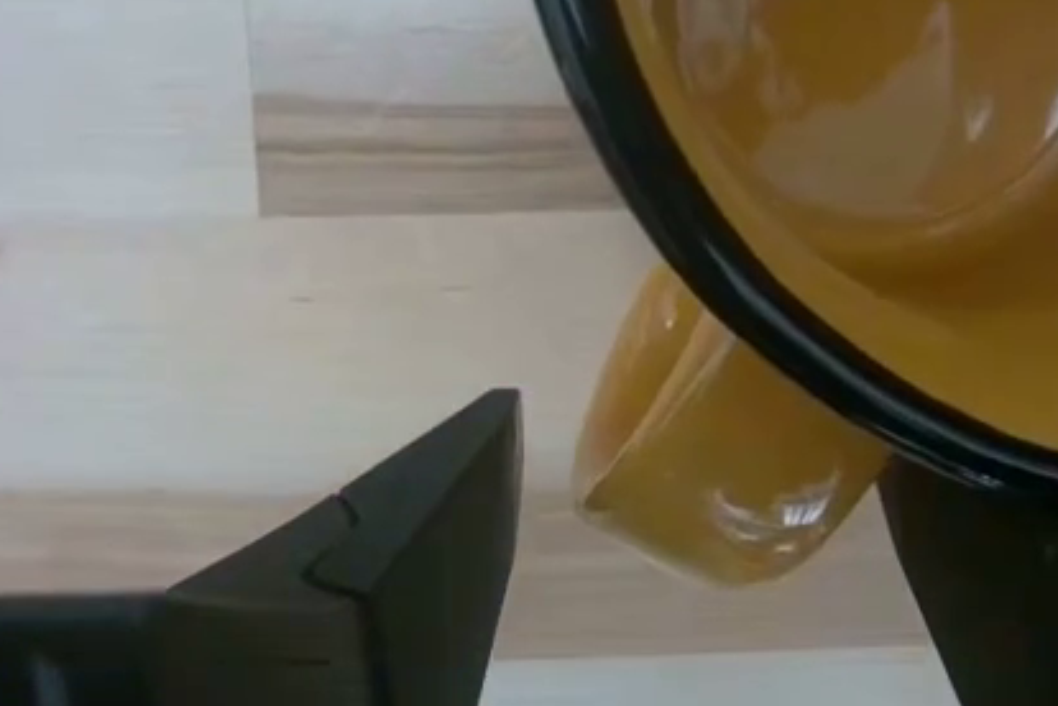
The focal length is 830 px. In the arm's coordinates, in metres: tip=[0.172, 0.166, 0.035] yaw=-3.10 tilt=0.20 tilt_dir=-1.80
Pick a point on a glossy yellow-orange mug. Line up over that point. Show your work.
Glossy yellow-orange mug: at (992, 54)
Where the gripper would land: (695, 413)
Error right in the picture ≈ 0.056 m
Error up in the picture ≈ 0.050 m
Picture right, in the arm's axes = (cos(yaw), sin(yaw)) = (cos(-3.10), sin(-3.10)) = (-0.999, -0.042)
Picture up, in the arm's axes = (-sin(yaw), cos(yaw)) = (0.042, -0.999)
Move = error right * picture right + error up * picture up = 0.056 * (-0.999, -0.042) + 0.050 * (0.042, -0.999) = (-0.054, -0.052) m
Target = tip + move = (0.172, 0.166) + (-0.054, -0.052) = (0.118, 0.114) m
Distance to move = sqrt((-0.054)^2 + (-0.052)^2) = 0.075 m
Already lined up (within 0.02 m)? 0.075 >= 0.02, so no
